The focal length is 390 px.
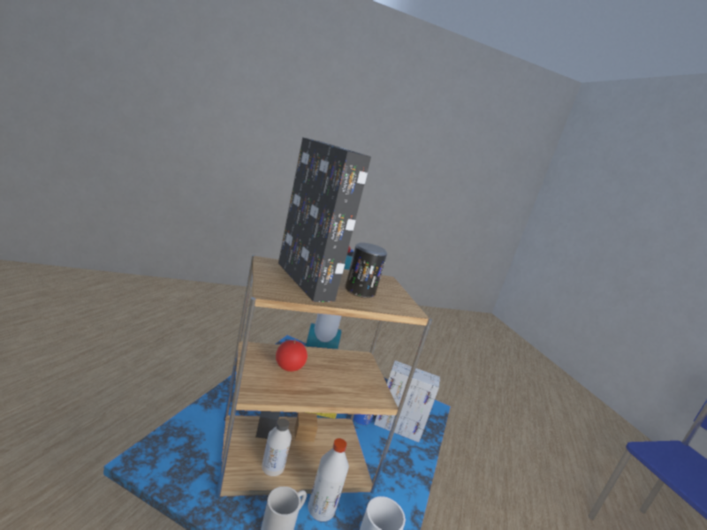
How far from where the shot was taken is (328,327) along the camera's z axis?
51.16 inches

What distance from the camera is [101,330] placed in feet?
7.90

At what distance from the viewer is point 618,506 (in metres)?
2.06

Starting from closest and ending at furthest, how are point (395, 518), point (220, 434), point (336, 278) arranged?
point (336, 278) → point (395, 518) → point (220, 434)

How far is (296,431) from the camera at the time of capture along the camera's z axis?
107.7 cm

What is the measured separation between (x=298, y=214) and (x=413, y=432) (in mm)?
789

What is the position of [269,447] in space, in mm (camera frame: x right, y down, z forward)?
(-201, 439, 930)

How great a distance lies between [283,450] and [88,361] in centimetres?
175.4

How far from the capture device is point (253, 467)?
96.0cm

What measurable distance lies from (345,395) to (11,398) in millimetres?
1796

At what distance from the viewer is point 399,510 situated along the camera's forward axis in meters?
0.86

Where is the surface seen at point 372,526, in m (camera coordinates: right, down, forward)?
(0.040, 0.544, 0.806)

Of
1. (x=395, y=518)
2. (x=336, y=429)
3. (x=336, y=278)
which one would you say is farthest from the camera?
(x=336, y=429)

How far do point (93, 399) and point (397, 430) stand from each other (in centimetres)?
156.1

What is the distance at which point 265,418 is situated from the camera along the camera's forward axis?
40.66 inches

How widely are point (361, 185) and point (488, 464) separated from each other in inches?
78.97

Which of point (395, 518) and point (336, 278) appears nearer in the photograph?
point (336, 278)

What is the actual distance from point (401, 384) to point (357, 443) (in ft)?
0.70

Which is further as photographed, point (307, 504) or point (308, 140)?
point (307, 504)

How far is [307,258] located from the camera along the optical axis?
31.91 inches

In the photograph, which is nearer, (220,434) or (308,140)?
(308,140)

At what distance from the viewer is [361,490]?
3.236ft

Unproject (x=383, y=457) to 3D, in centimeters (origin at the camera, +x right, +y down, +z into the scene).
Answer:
(7.3, 47.5, 95.7)
